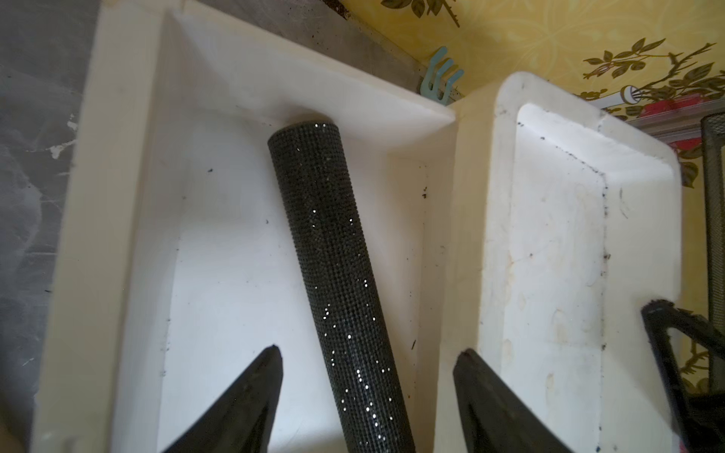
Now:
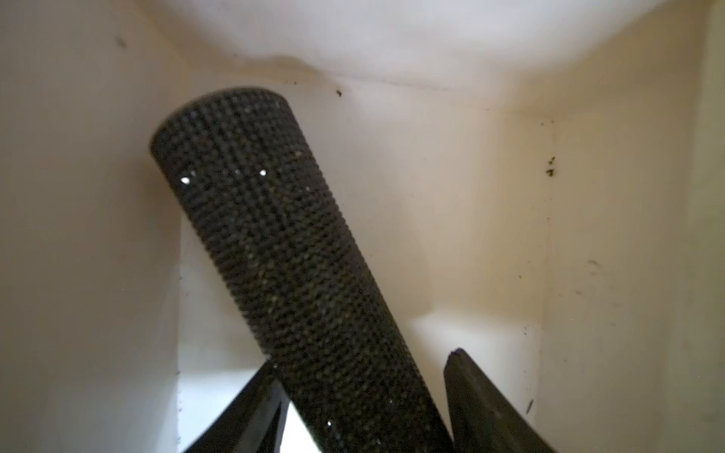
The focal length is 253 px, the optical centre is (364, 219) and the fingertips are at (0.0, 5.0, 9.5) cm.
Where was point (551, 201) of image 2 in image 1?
[426, 213]
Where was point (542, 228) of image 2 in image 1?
[420, 228]
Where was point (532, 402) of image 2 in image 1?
[415, 342]
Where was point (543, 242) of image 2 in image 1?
[418, 241]
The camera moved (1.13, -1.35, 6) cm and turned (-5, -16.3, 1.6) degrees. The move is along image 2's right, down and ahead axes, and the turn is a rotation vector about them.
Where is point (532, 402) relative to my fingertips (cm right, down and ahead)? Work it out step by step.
Match in image 1: (415, 342)
Lens distortion: small
Without the rotation = (415, 342) rotated by (5, 16.3, -1.6) degrees = (496, 324)
Disparity in y = 324 - 402 = -78 px
Pixels from centre = 324 - 219 = 105 px
Depth = (focal length * move down - pixels from centre * move ahead) / disparity = (253 * (-1.35) - 105 * 6) / (-78) = (-341.55 - 630) / (-78) = -971.55 / (-78) = 12.5 cm
Right of the camera ~ 8.3 cm
Down from the camera ~ 8.5 cm
From the fingertips = (right, down, depth) - fingertips = (8.3, 8.5, 12.5) - (0.0, 5.0, 9.5) = (8.3, 3.5, 3.0) cm
Between the fingers? no
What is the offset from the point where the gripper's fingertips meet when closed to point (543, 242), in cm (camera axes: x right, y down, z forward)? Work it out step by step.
Match in image 1: (418, 241)
Lens distortion: small
Without the rotation = (418, 241) rotated by (5, 16.3, -1.6) degrees = (501, 217)
Disparity in x = 501 - 543 = -42 px
Pixels from centre = 501 - 364 = 137 px
Depth = (focal length * move right - pixels from centre * move ahead) / disparity = (253 * 1.13 - 137 * 6) / (-42) = (285.89 - 822) / (-42) = -536.11 / (-42) = 12.8 cm
Right of the camera = (x - centre x) * depth / focal length = (543 - 364) * 12.8 / 253 = 9.1 cm
Down from the camera = (y - centre y) * depth / focal length = (242 - 219) * 12.8 / 253 = 1.2 cm
From the fingertips = (right, down, depth) - fingertips = (9.1, 1.2, 12.8) - (0.0, 5.0, 9.5) = (9.1, -3.8, 3.3) cm
Between the fingers? no
